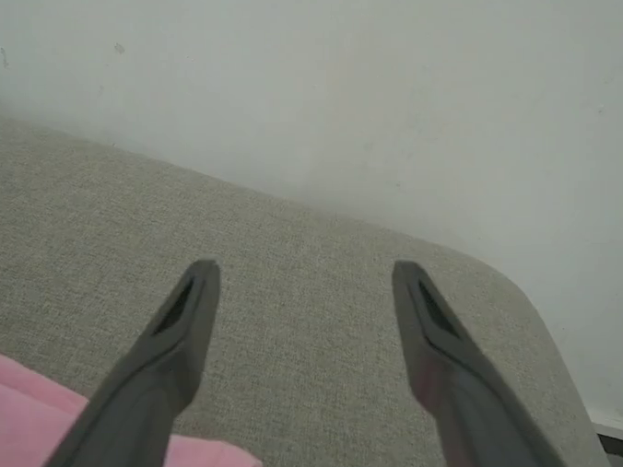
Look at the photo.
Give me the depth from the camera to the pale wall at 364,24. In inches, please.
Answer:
15.9 inches from the camera.
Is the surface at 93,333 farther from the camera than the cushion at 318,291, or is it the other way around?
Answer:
Probably the cushion at 318,291.
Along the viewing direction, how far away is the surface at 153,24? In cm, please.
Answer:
Roughly 41.9 centimetres from the viewpoint.
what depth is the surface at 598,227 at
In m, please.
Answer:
Roughly 0.506 metres from the viewpoint.
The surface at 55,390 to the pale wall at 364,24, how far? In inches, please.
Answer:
About 14.4 inches, straight-line.
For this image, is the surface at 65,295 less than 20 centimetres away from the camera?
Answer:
No
